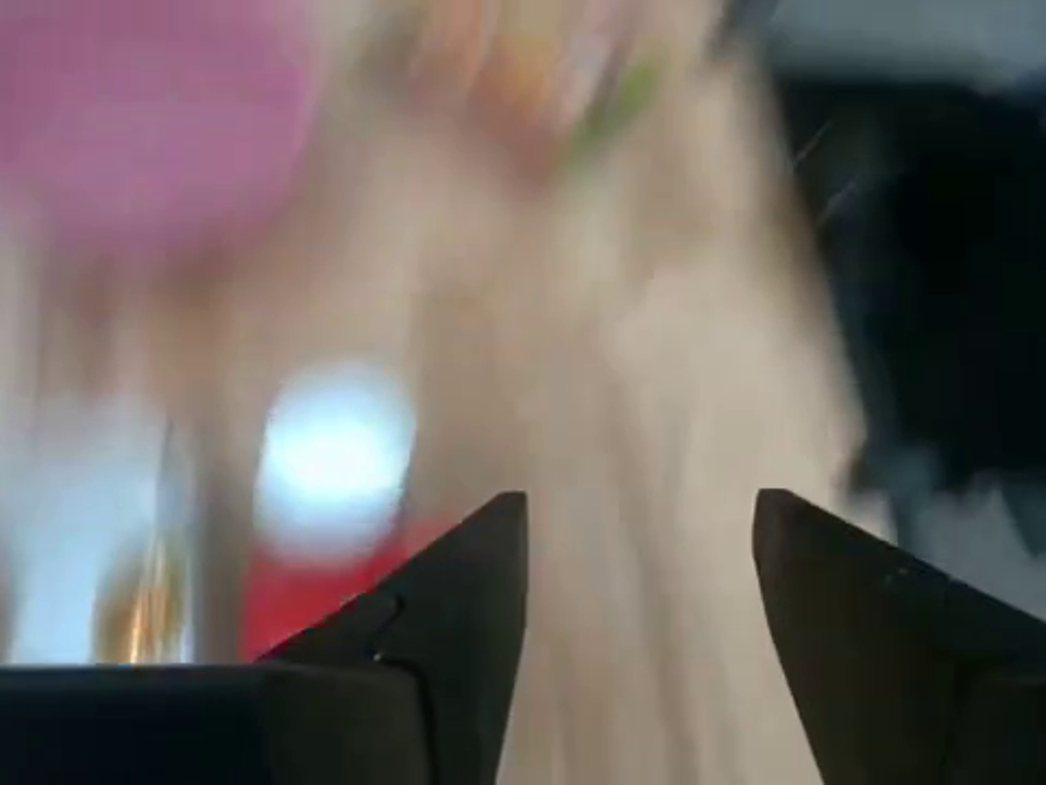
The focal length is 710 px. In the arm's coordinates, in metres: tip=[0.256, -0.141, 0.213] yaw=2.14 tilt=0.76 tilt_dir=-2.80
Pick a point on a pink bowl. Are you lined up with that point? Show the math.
Pink bowl: at (120, 107)
Spot straight below the gripper: (509, 627)
Error right in the image ≈ -0.196 m
Error up in the image ≈ 0.229 m
Image right, in the arm's axes = (cos(yaw), sin(yaw)) = (cos(2.14), sin(2.14)) = (-0.539, 0.842)
Image up, in the arm's axes = (-sin(yaw), cos(yaw)) = (-0.842, -0.539)
Move = error right · image right + error up · image up = -0.196 · (-0.539, 0.842) + 0.229 · (-0.842, -0.539) = (-0.087, -0.288) m
New position = tip + move = (0.256, -0.141) + (-0.087, -0.288) = (0.169, -0.429) m
Length of the move = √((-0.087)² + (-0.288)²) = 0.301 m
Lined up (within 0.02 m)? 0.301 ≥ 0.02, so no
